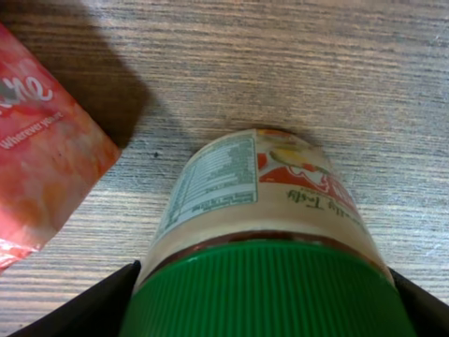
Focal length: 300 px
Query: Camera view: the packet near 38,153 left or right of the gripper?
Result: left
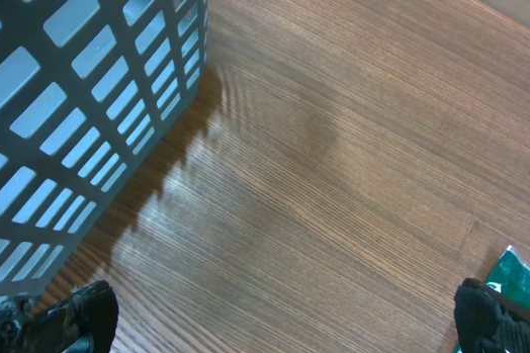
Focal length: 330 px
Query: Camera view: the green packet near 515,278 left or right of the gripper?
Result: right
